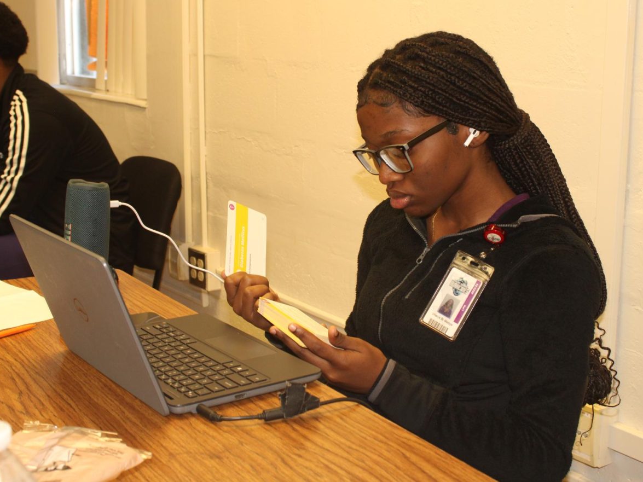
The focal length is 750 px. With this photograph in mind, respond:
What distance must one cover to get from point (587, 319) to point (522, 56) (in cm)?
86

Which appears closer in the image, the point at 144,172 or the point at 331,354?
the point at 331,354

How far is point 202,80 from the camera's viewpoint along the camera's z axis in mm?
2904

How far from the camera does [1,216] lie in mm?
2451

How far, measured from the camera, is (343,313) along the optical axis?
8.00 feet

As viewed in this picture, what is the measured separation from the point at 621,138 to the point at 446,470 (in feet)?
3.10

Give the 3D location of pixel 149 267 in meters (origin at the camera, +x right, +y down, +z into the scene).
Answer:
(-0.61, 0.10, 2.66)

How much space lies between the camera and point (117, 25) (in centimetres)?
347

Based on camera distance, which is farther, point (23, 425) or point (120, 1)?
point (120, 1)

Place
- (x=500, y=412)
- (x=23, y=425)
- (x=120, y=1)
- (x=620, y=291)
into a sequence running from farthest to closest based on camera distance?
(x=120, y=1)
(x=620, y=291)
(x=500, y=412)
(x=23, y=425)

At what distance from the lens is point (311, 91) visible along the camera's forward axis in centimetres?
241

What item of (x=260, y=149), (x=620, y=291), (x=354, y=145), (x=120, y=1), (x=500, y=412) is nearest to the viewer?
(x=500, y=412)

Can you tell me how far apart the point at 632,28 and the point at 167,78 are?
2037 millimetres

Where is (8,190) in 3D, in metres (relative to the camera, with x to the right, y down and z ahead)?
(-1.04, -0.17, 2.49)

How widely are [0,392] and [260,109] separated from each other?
171 cm

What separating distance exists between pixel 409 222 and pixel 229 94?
1.52 meters

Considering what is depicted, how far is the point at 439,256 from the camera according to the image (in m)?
1.35

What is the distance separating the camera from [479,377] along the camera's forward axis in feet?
4.05

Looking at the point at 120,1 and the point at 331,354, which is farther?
the point at 120,1

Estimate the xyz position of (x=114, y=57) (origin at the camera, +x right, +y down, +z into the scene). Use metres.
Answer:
(-0.97, -0.87, 3.53)

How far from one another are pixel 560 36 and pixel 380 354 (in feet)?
3.04

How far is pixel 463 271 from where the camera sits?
1.26 meters

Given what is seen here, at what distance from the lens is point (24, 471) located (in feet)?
2.19
